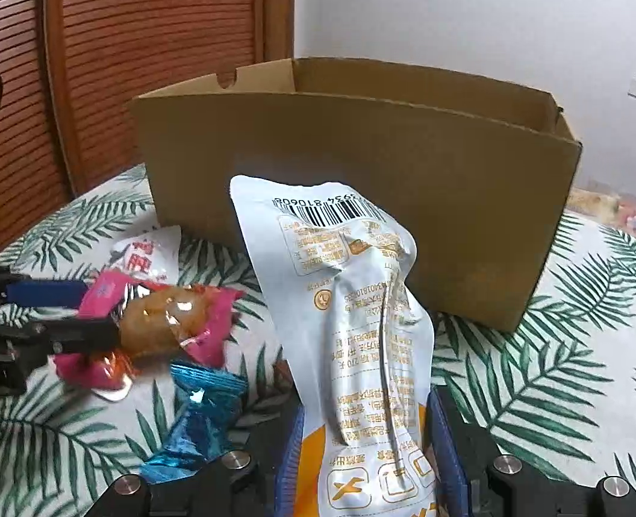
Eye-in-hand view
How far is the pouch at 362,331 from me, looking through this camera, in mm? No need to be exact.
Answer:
98 millimeters
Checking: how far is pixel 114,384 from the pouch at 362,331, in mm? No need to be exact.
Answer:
148 millimeters
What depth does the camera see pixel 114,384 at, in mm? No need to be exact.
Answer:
168 millimeters
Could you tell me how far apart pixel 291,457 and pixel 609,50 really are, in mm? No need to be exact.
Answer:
2080 millimeters
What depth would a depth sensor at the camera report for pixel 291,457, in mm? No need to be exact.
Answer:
82 millimeters
